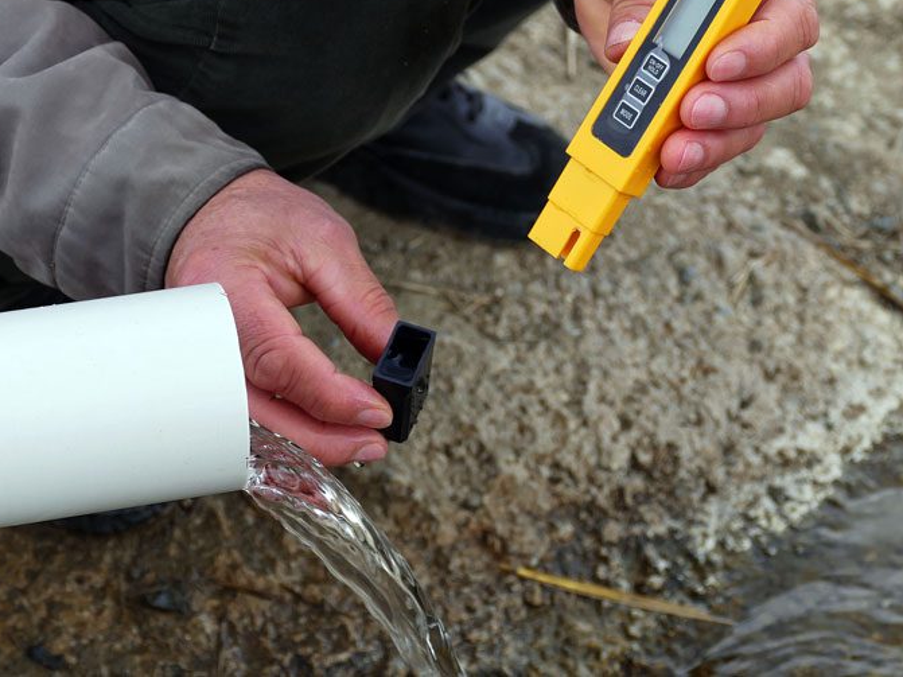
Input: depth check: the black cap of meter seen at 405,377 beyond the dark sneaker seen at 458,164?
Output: No.
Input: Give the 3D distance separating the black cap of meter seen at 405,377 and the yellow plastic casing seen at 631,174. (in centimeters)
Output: 9.6 centimeters.
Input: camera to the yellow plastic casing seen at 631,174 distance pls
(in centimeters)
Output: 59.9 centimeters.
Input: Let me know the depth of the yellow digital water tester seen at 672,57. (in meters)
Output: 0.593 meters.
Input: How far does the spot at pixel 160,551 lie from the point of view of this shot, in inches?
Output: 31.0 inches.
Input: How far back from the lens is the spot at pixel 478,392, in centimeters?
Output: 86.8 centimeters.
